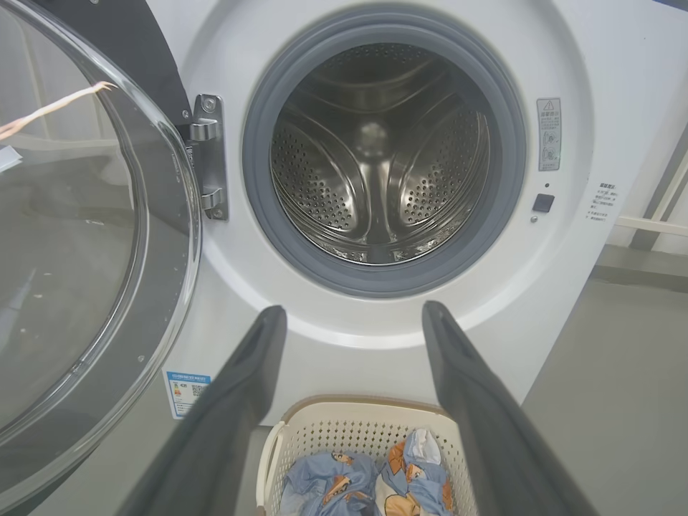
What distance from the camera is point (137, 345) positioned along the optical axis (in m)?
0.30

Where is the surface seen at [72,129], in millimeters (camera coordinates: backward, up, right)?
(-235, 83, -174)

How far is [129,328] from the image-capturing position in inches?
12.20

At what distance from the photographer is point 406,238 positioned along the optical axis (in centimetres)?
49.3

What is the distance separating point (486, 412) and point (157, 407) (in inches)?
28.44

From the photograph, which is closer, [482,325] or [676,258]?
[482,325]

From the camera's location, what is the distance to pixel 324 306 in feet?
1.68

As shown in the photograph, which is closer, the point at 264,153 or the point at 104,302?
the point at 104,302

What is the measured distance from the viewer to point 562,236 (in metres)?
0.44

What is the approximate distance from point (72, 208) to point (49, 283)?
2.23 inches

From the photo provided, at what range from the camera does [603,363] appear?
0.88 metres

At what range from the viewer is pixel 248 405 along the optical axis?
7.7 cm

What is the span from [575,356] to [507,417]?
105.3 cm

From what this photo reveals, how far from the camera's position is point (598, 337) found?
991 mm

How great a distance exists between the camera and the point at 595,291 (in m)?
1.24

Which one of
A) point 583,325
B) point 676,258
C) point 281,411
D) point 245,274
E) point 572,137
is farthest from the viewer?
point 676,258

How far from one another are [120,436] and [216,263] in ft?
1.23

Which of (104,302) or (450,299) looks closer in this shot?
(104,302)

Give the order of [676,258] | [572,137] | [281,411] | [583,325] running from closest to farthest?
1. [572,137]
2. [281,411]
3. [583,325]
4. [676,258]

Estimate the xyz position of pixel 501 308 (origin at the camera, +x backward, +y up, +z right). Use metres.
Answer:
(-0.483, -0.071, 0.222)

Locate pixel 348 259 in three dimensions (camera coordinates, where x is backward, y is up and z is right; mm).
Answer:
(-511, -2, 8)

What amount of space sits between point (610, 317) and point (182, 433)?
1.39 metres

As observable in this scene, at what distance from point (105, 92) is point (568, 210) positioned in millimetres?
481
